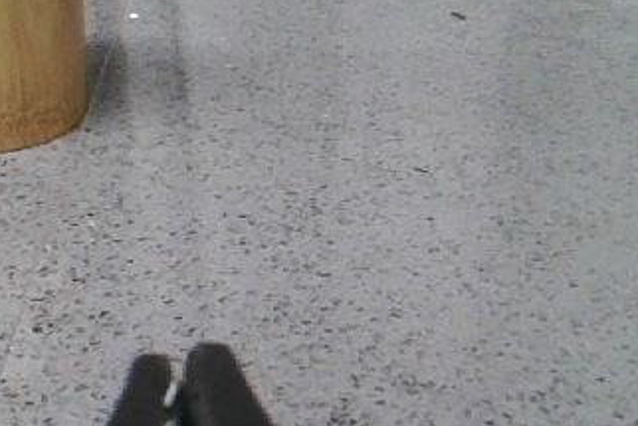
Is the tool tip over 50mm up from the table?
Yep.

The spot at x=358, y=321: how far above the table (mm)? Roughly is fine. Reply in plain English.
Relative to the table, the height of the spot at x=358, y=321 is 0mm.

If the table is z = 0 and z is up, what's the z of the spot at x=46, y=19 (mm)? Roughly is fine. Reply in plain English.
Measured up from the table, the spot at x=46, y=19 is at 47mm.

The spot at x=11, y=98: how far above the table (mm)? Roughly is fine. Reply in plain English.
Measured up from the table, the spot at x=11, y=98 is at 21mm.

